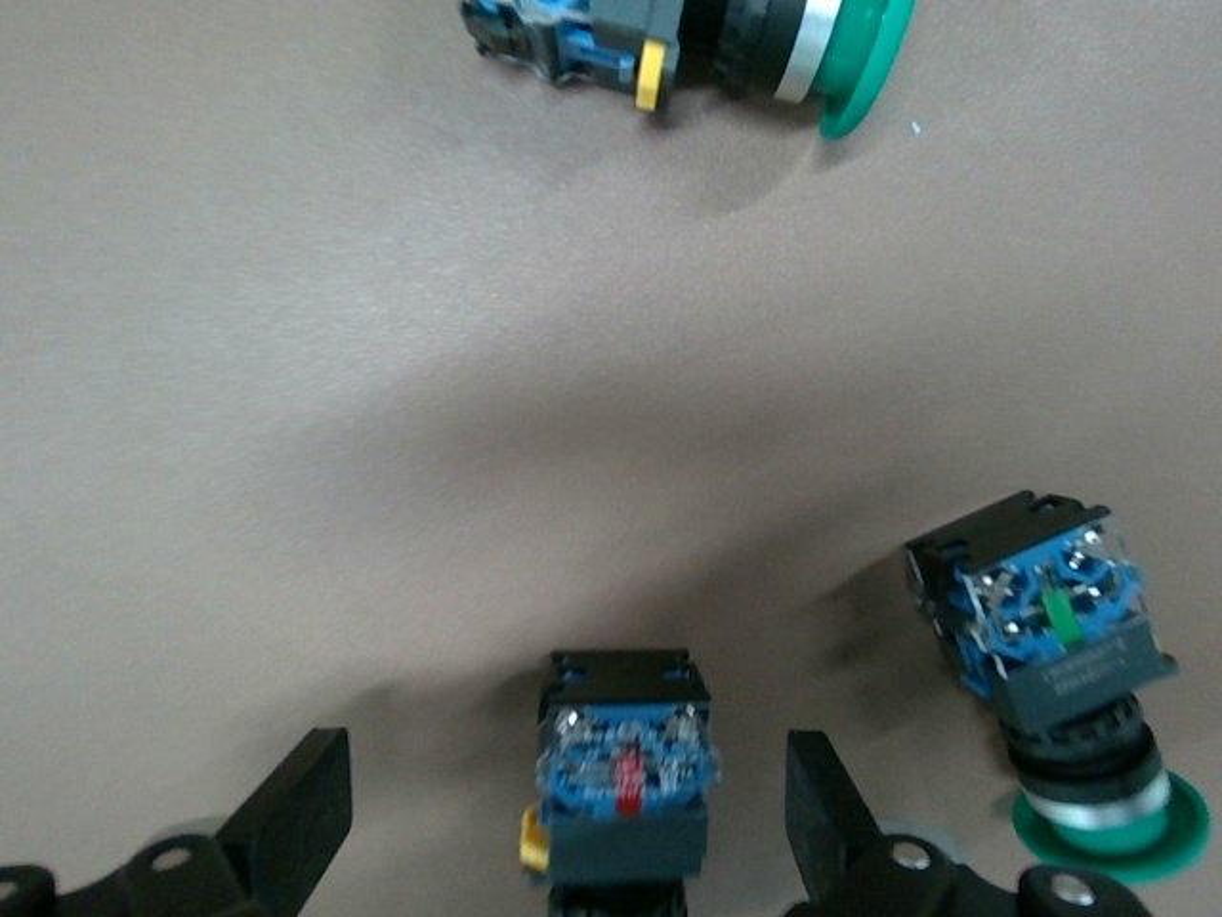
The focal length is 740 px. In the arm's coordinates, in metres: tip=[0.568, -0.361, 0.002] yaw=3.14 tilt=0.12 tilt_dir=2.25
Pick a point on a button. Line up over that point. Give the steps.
Button: pixel (629, 765)
Spot straight below the gripper: (570, 746)
Error right in the picture ≈ 0.012 m
Error up in the picture ≈ 0.003 m
Picture right, in the arm's axes = (cos(yaw), sin(yaw)) = (cos(3.14), sin(3.14)) = (-1.000, 0.002)
Picture up, in the arm's axes = (-sin(yaw), cos(yaw)) = (-0.002, -1.000)
Move = error right × picture right + error up × picture up = 0.012 × (-1.000, 0.002) + 0.003 × (-0.002, -1.000) = (-0.012, -0.003) m
New position = tip + move = (0.568, -0.361) + (-0.012, -0.003) = (0.556, -0.364) m
Length of the move = √((-0.012)² + (-0.003)²) = 0.012 m
Lined up before moving (within 0.02 m)? 0.012 < 0.02, so yes
